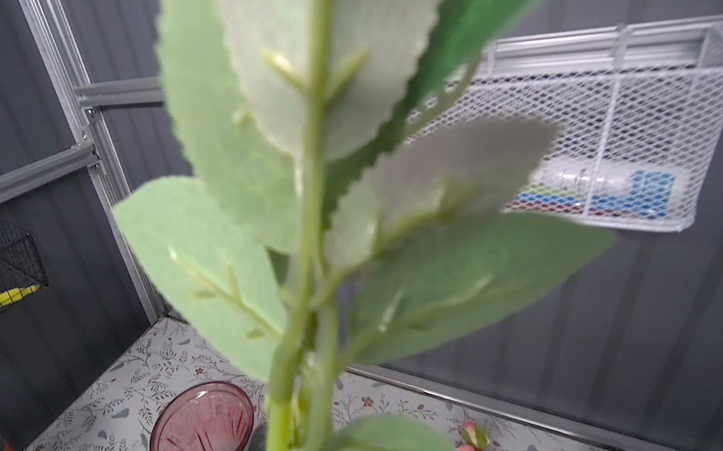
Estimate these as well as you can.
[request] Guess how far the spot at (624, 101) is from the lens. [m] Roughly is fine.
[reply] 0.31 meters
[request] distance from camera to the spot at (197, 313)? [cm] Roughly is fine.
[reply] 8 centimeters
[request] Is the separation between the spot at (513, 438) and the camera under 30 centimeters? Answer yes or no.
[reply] no
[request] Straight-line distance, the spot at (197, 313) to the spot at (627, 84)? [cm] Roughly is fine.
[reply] 33 centimeters
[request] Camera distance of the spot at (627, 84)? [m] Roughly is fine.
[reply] 0.30 meters
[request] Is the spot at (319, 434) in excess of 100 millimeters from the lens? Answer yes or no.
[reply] no
